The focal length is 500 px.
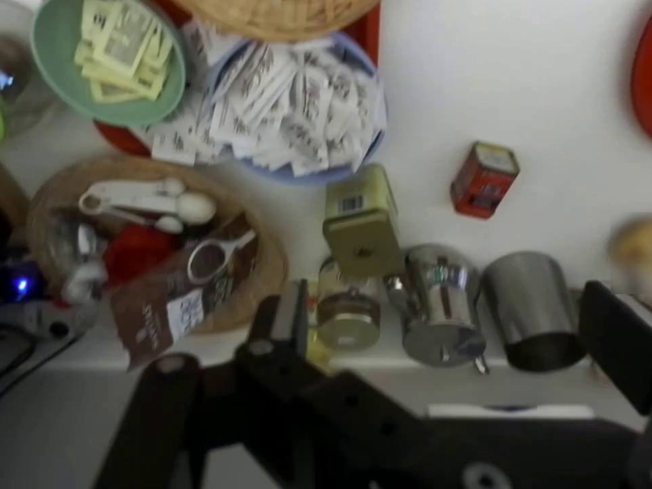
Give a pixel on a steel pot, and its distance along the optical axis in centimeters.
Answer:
(442, 291), 60.4 centimeters

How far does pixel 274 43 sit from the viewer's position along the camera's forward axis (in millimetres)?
415

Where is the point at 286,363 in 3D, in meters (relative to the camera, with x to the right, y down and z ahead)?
(-0.009, 0.026, 0.112)

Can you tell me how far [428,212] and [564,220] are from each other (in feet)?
0.549

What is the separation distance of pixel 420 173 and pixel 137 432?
50.9 cm

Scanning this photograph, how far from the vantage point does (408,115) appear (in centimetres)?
51.5

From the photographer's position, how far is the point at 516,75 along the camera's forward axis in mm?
476

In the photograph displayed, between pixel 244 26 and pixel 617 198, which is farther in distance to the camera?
pixel 617 198

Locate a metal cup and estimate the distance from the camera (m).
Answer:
(528, 299), 0.595 m

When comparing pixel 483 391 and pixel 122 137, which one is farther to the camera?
pixel 483 391

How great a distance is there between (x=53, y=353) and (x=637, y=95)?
0.800 m

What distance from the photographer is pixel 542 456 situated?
8.6cm

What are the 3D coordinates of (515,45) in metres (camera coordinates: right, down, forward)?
(0.177, -0.185, 0.457)

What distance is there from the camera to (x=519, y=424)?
3.72 inches

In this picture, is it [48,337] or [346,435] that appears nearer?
[346,435]

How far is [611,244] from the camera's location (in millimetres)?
621

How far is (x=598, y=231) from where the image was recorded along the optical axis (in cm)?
60.8

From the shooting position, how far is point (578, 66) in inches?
18.32

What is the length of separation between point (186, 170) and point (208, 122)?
10.6 centimetres
